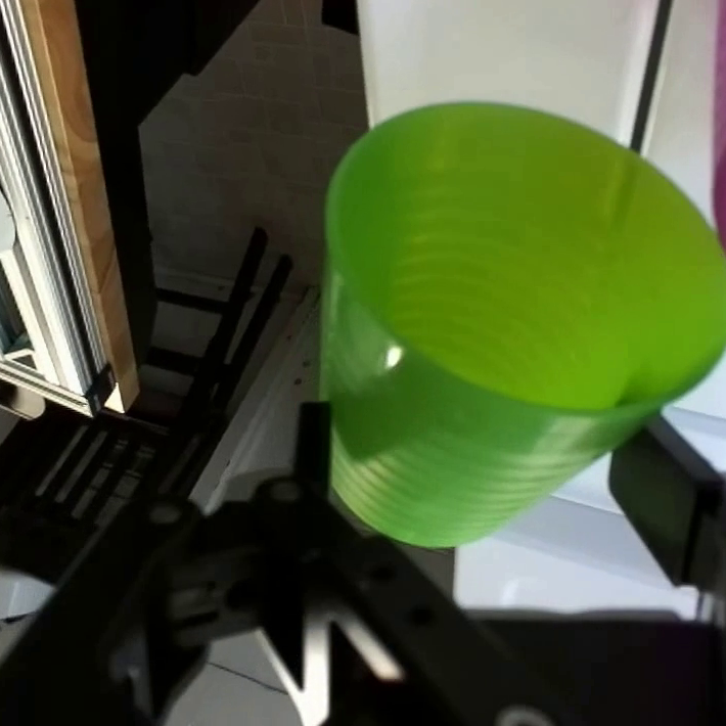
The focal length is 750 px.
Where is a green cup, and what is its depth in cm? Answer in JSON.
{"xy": [524, 308], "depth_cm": 18.0}
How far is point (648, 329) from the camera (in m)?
0.156
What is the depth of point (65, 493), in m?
1.499
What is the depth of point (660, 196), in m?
0.153
